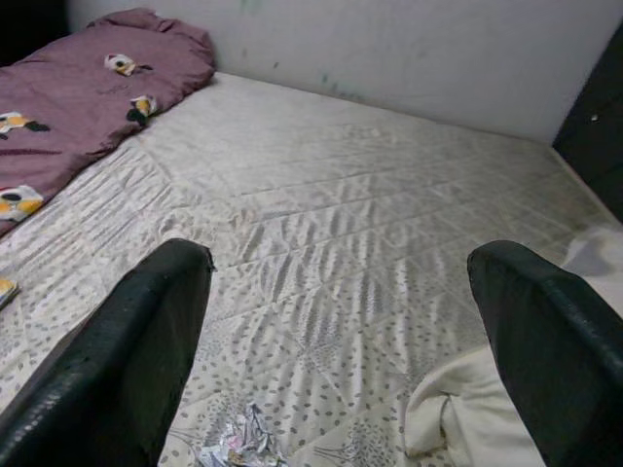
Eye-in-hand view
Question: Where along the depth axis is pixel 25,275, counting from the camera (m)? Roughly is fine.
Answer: around 0.56 m

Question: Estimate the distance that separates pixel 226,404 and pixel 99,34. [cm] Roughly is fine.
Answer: around 131 cm

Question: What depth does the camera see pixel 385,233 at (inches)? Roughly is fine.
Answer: around 31 in

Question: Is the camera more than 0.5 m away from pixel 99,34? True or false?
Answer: true

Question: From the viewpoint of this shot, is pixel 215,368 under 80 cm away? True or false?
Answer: true

